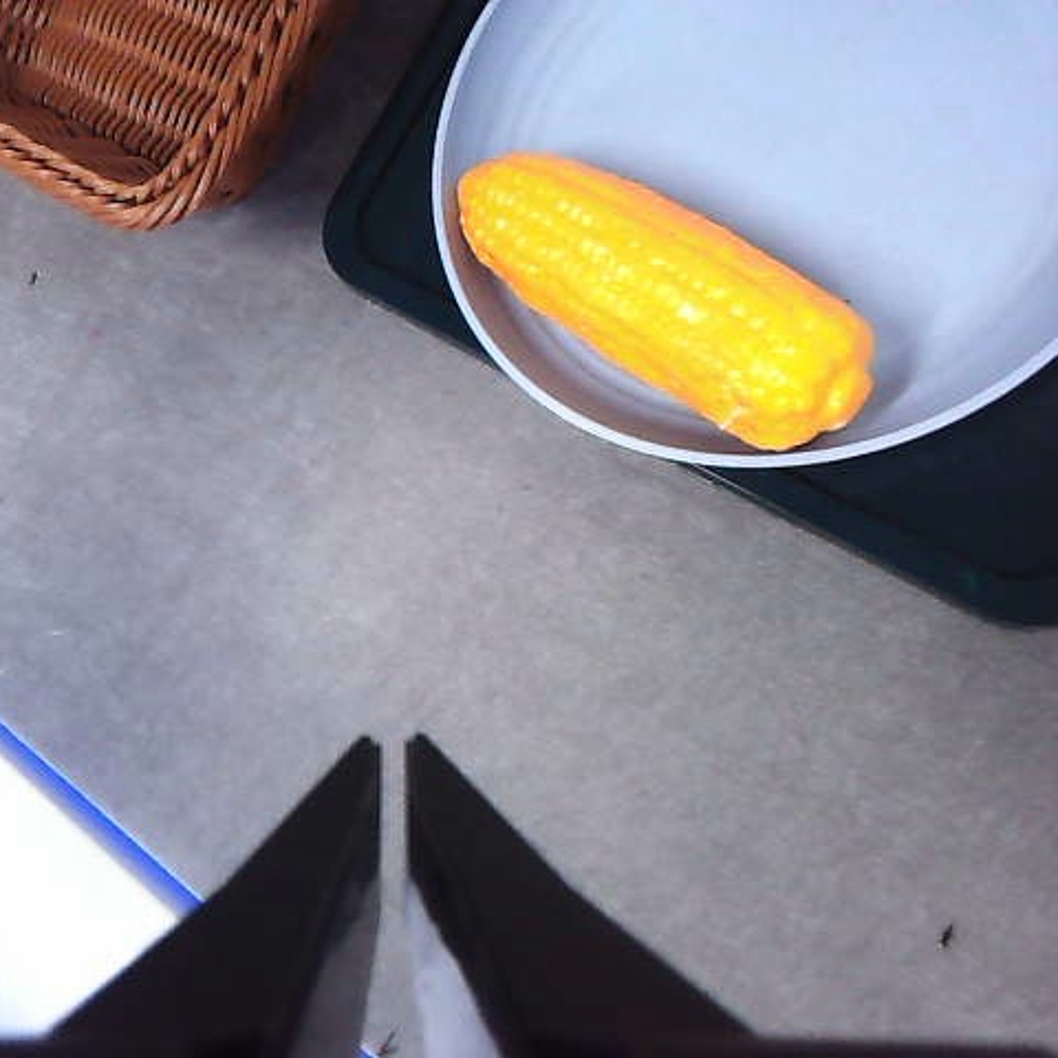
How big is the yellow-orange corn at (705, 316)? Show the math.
True size ≈ 13.4 cm
Edge pixels: (468, 172), (856, 409)
Size in pixels = √((856 − 468)² + (409 − 172)²) = 455 px
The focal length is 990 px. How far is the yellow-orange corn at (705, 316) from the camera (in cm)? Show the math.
Distance = focal length × true size ÷ size in pixels = 990 × 13.4 ÷ 455 = 29.2 cm
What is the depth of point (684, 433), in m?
0.290
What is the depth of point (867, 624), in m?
0.278
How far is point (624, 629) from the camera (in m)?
0.303
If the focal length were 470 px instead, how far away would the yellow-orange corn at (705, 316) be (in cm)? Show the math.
Distance = focal length × true size ÷ size in pixels = 470 × 13.4 ÷ 455 = 13.8 cm
